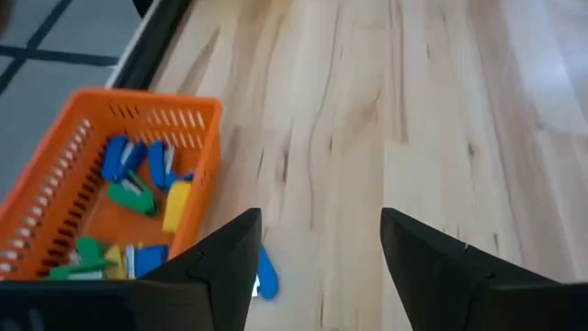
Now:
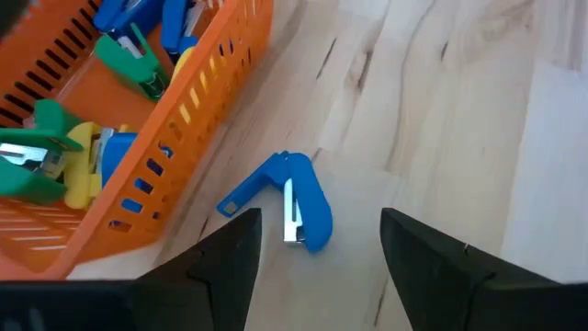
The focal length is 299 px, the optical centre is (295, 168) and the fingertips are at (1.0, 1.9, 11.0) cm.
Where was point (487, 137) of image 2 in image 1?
[364, 197]
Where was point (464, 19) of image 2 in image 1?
[339, 121]
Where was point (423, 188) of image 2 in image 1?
[333, 237]
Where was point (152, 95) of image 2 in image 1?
[152, 215]
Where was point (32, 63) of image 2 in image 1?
[65, 213]
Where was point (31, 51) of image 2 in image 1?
[65, 206]
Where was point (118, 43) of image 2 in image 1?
[122, 186]
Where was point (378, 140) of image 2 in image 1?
[301, 212]
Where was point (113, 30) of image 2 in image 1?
[116, 178]
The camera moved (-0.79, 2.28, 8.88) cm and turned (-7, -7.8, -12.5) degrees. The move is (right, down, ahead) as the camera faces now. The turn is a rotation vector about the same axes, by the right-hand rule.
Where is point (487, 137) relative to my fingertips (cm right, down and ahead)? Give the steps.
Same point in image 1: (364, 197)
Lens distortion: small
With the camera's turn undone = (364, 197) rotated by (7, 7.8, 12.5) degrees = (403, 180)
Shift in x = 403 - 487 = -84 px
Pixels from centre = 403 - 295 = 108 px
Depth = (focal length · move right - pixels from centre · move ahead) / shift = (299 · (-0.79) - 108 · 8.88) / (-84) = (-236.21 - 959.04) / (-84) = -1195.25 / (-84) = 14.2 cm
Right of the camera = (x - centre x) · depth / focal length = (487 - 295) · 14.2 / 299 = 9.1 cm
Down from the camera = (y - centre y) · depth / focal length = (137 - 168) · 14.2 / 299 = -1.5 cm
From the fingertips = (right, down, depth) - fingertips = (9.1, -1.5, 14.2) - (1.0, 1.9, 11.0) = (8.1, -3.4, 3.2) cm
If I closed now, would that point be between the fingertips? no
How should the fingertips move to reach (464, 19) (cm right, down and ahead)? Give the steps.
Same point in image 1: (339, 121)
Lens distortion: small
With the camera's turn undone = (339, 121) rotated by (7, 7.8, 12.5) degrees = (397, 97)
Shift in y = 97 - 19 = 78 px
Pixels from centre = 97 - 168 = -71 px
Depth = (focal length · move down - pixels from centre · move ahead) / shift = (299 · 2.28 - (-71) · 8.88) / 78 = (681.72 - (-630.48)) / 78 = 1312.2 / 78 = 16.8 cm
Right of the camera ≈ 9.6 cm
Down from the camera ≈ -8.5 cm
From the fingertips = (right, down, depth) - fingertips = (9.6, -8.5, 16.8) - (1.0, 1.9, 11.0) = (8.6, -10.4, 5.8) cm
If I closed now, would that point be between the fingertips? no
